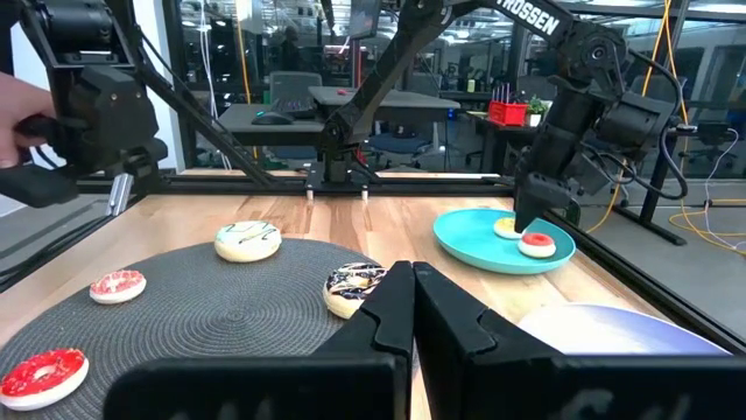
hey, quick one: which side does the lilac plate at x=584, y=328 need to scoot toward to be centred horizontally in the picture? left
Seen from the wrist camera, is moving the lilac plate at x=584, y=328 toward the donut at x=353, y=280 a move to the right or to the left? left
